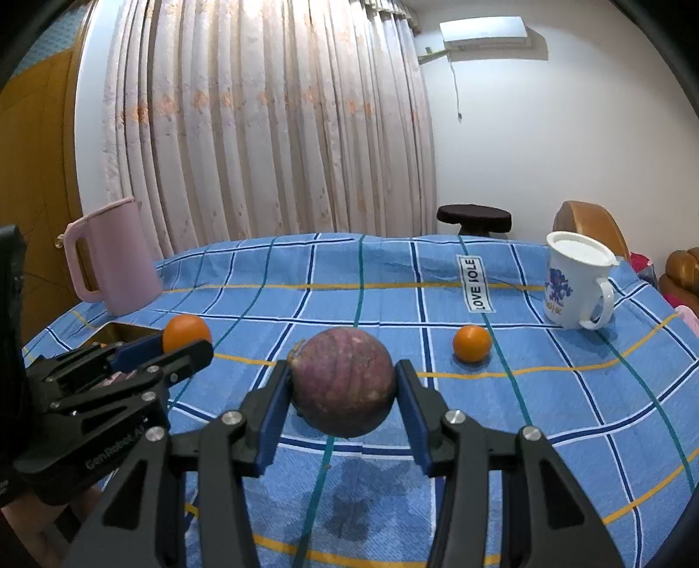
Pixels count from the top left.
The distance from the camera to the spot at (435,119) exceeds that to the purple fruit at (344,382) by 190.3 cm.
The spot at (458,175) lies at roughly 215.0 cm from the camera.
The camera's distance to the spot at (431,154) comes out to 209.9 cm.
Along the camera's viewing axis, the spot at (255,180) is 118.9 cm out.
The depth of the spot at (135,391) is 8.9 cm.
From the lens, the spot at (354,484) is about 13.7 cm away.
